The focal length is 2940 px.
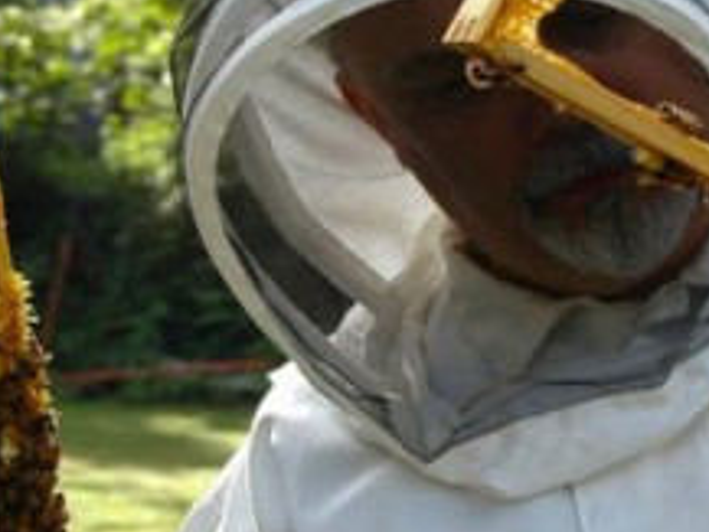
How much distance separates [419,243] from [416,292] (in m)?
0.11

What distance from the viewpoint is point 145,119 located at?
2520 cm

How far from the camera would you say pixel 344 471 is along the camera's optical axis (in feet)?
11.6

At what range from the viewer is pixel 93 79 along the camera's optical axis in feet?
104

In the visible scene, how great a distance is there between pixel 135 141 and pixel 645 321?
74.8 feet

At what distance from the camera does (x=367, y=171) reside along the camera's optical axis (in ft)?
12.4

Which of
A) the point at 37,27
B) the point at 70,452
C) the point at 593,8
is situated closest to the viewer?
the point at 593,8

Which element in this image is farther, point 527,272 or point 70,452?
point 70,452

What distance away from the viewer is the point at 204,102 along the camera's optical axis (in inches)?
131

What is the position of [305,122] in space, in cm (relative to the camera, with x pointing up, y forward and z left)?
(18, 375, 6)

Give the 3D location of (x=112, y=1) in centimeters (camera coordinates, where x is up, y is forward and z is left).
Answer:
(228, 2556, 208)

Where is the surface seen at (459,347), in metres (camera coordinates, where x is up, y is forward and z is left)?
(-0.10, 3.52, -0.12)

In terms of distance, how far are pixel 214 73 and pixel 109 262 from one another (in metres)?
26.1

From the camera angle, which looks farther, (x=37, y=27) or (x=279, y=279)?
(x=37, y=27)

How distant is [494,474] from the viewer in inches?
132

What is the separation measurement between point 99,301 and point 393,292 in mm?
25563

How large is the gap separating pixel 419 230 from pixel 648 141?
1514mm

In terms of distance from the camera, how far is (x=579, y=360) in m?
3.43

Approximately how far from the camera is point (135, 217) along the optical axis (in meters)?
29.2

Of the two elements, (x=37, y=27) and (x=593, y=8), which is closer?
(x=593, y=8)

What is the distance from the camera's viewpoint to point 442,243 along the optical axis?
12.0 ft

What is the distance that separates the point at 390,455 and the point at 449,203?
1.01 ft

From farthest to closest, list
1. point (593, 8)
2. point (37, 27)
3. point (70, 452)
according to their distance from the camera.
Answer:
1. point (37, 27)
2. point (70, 452)
3. point (593, 8)
